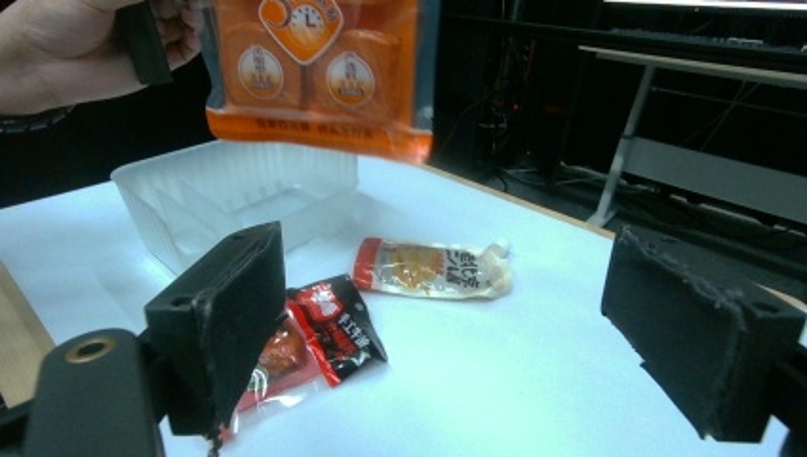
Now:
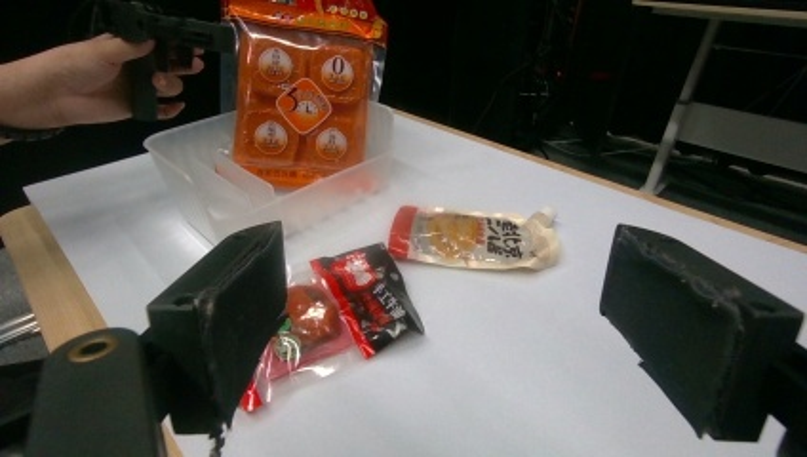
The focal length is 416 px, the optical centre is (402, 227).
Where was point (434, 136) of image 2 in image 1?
[398, 168]
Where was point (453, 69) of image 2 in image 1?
hidden
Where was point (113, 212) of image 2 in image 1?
[72, 243]
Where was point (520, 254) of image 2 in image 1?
[477, 283]
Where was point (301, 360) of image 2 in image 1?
[268, 391]
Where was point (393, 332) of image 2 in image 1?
[357, 360]
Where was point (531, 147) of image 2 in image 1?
[491, 176]
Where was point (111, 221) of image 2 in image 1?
[70, 253]
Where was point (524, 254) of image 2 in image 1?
[480, 283]
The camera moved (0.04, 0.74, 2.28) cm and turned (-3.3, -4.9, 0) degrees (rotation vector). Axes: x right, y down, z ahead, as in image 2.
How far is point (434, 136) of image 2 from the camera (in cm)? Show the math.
Match in image 1: (398, 168)
Lens distortion: small
With the camera's turn undone = (398, 168) rotated by (3.3, 4.9, 0) degrees = (434, 143)
Parallax in y = 143 - 136 = 7 px, too small to triangulate
Depth by eye ≈ 64.2 cm
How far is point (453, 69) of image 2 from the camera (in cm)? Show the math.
Match in image 1: hidden, so can't triangulate
Depth by eye ≈ 168.6 cm
